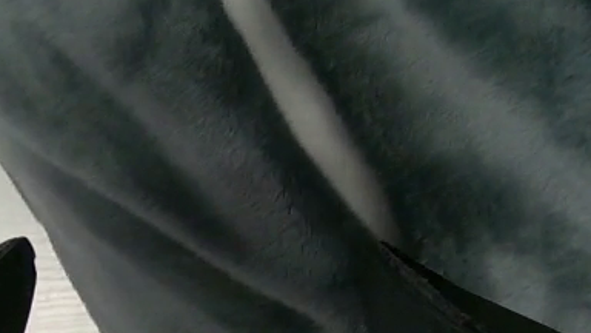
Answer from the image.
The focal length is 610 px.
Depth-wise, along the approach, the white pillow at (294, 85) lies in front of the fingers by 3.2 cm.
In the left-right direction, the white pillow at (294, 85) is displaced from the claw by 2.3 cm to the right.
